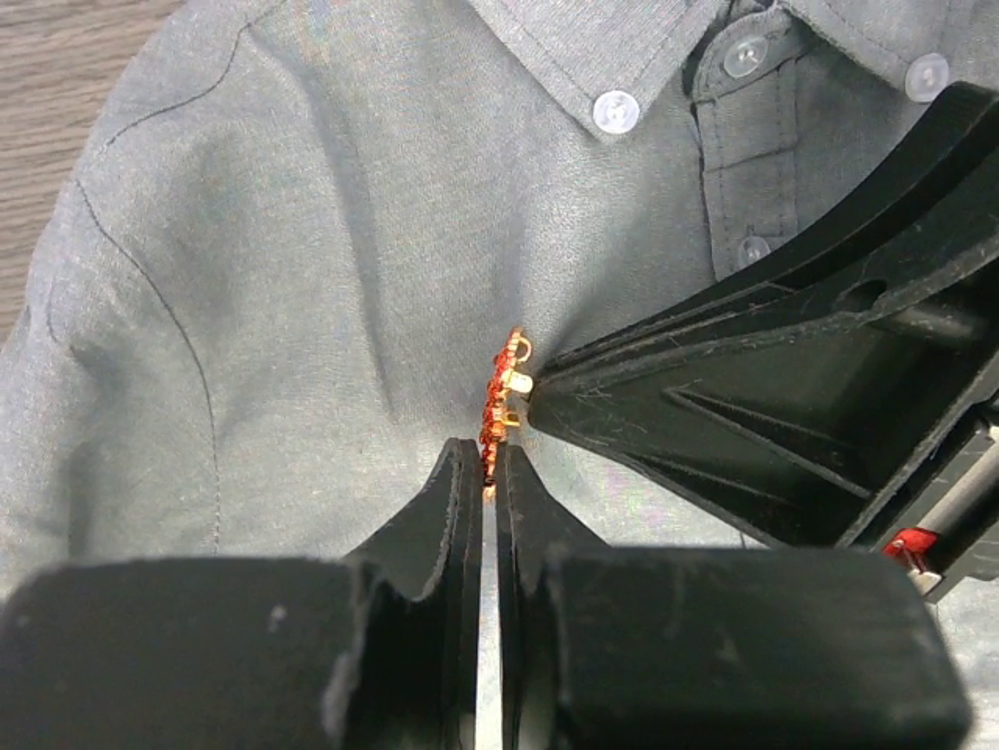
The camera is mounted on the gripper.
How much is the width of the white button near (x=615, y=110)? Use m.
0.012 meters
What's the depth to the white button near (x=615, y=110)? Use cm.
16.2 centimeters
